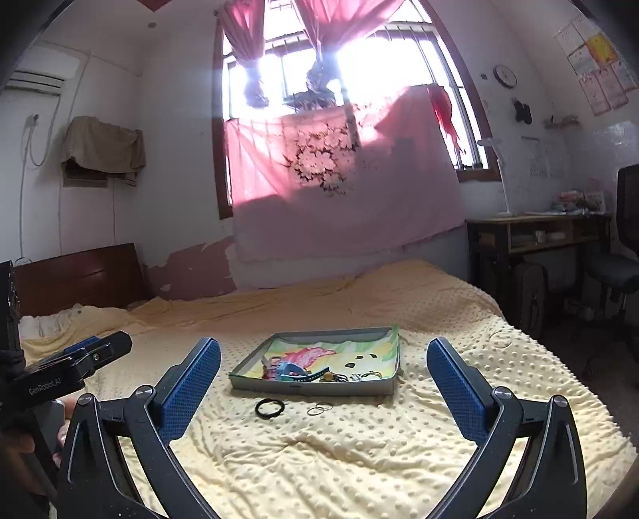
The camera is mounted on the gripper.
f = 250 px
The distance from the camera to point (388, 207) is 1.3 m.
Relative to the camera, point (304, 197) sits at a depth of 1.3 m.
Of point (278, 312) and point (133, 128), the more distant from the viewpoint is point (133, 128).
